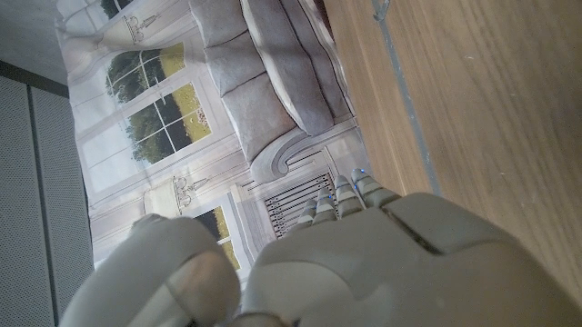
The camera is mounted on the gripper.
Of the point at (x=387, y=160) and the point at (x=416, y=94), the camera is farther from the point at (x=387, y=160).
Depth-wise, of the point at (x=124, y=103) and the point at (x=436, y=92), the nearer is the point at (x=436, y=92).
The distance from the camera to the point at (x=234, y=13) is 654 millimetres.
